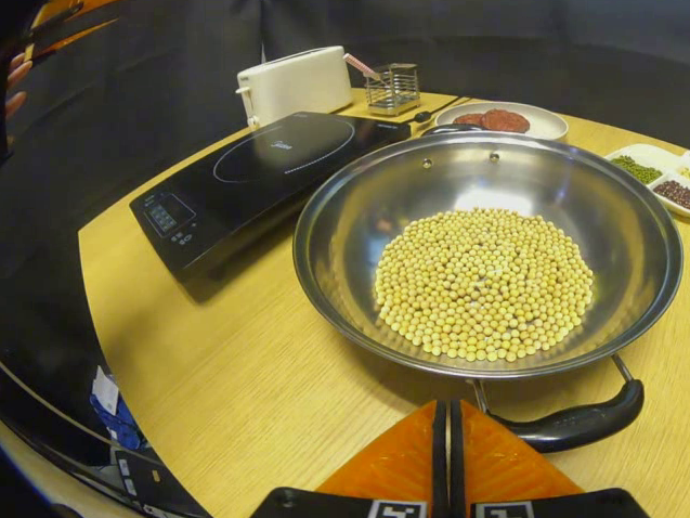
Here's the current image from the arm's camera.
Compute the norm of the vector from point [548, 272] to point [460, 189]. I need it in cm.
Approx. 12.4 centimeters
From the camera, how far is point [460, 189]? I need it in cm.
Approx. 30.2 centimeters
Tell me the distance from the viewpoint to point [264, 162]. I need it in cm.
Approx. 39.8 centimeters
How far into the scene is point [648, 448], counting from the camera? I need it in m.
Approx. 0.115 meters
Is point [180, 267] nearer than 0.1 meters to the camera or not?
Nope
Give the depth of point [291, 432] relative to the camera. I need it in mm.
Approx. 194 millimeters
